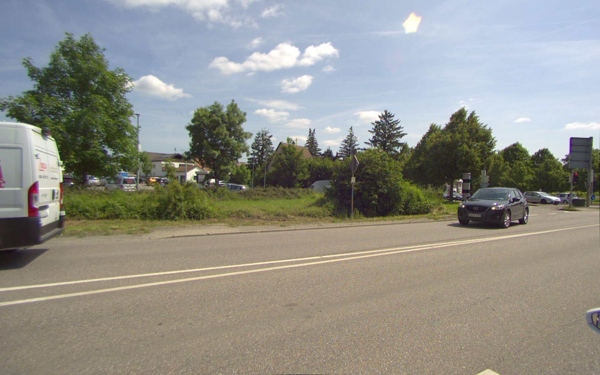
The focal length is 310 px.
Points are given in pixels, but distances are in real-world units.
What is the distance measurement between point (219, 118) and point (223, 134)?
4.50 ft

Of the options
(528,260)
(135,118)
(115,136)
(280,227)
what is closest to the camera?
(528,260)

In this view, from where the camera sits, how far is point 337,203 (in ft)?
68.0

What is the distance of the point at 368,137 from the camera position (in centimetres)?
7005

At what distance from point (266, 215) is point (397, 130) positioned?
56.9 metres

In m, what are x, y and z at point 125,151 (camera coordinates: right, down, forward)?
(-11.06, -2.30, 19.22)

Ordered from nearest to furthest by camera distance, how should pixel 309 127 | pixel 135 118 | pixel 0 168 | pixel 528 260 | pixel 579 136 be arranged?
pixel 0 168
pixel 528 260
pixel 135 118
pixel 579 136
pixel 309 127

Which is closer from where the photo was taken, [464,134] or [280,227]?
[280,227]

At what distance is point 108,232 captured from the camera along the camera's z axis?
908cm

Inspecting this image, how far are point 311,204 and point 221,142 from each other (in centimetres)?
984

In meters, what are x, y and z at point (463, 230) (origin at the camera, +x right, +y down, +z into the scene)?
(5.74, 1.40, 10.93)

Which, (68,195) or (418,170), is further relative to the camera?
(418,170)

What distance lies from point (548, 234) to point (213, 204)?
14.6 meters

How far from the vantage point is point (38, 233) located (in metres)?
5.40

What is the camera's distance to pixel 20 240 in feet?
17.4

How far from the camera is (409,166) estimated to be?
46890mm

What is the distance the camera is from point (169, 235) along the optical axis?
8717mm

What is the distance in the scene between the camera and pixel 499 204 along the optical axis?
508 inches

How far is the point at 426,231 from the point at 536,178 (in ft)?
223

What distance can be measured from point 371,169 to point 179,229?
13.9 m

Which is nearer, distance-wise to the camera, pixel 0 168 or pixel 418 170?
pixel 0 168

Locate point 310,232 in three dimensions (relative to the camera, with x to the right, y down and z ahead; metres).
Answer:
(0.28, 1.33, 10.08)

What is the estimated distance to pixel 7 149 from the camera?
5222 mm
